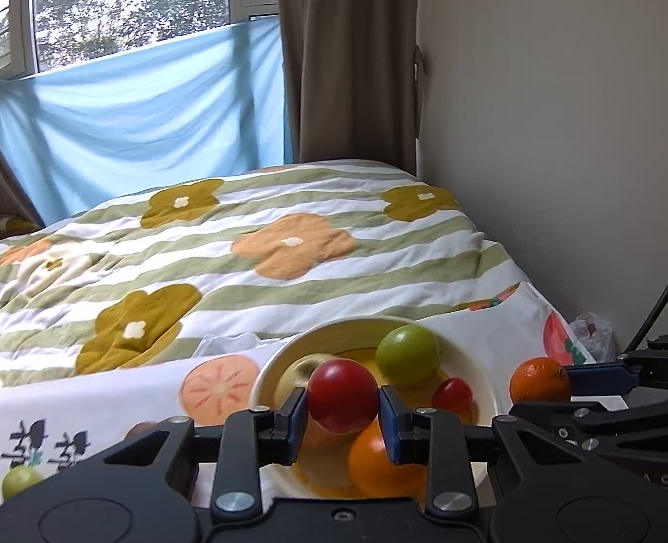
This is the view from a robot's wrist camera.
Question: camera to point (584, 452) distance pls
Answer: About 0.067 meters

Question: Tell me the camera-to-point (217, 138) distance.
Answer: About 1.425 meters

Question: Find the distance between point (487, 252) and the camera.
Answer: About 0.784 meters

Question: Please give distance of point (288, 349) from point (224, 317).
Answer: About 0.378 meters

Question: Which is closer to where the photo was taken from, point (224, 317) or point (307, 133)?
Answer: Point (224, 317)

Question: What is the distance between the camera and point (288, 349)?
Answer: About 0.316 meters

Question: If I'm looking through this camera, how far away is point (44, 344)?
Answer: About 0.632 meters

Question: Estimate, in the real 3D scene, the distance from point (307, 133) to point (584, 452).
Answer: About 1.441 meters

